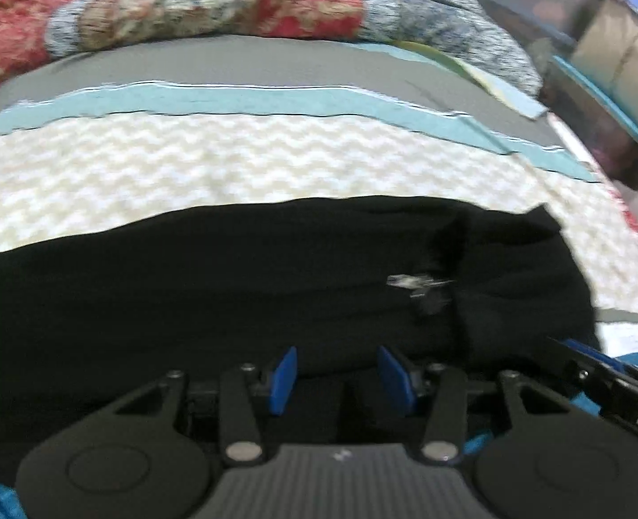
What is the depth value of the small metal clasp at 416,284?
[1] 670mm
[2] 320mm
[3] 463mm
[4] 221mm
4

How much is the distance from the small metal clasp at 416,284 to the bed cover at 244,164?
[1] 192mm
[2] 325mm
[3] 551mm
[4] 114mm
1

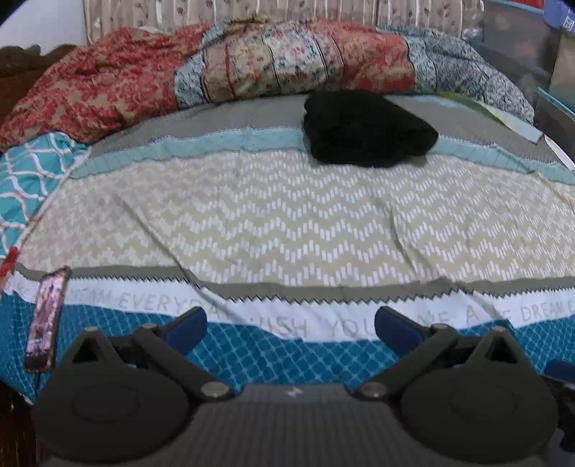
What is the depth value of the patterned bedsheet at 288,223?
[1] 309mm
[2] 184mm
1

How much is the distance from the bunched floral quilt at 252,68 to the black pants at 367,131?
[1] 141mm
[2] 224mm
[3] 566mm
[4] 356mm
4

